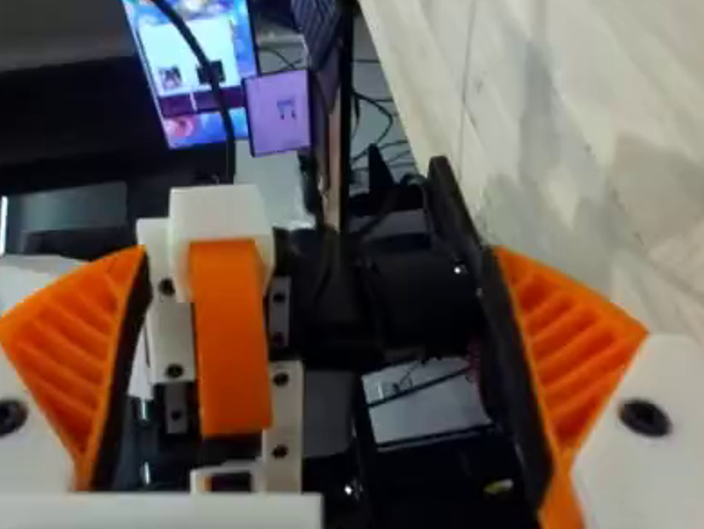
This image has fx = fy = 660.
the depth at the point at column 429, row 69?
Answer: It's 1.7 ft away.
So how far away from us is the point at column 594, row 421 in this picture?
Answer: Its depth is about 0.6 ft.
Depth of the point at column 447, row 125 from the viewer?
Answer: Roughly 1.6 ft from the viewpoint.
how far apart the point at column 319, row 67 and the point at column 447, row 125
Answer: Approximately 2.5 ft.
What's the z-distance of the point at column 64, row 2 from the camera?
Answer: 5.6 ft or so.
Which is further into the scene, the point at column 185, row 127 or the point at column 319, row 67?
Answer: The point at column 185, row 127, it's more distant.
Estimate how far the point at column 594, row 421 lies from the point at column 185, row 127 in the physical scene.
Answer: Roughly 4.5 ft in a straight line.
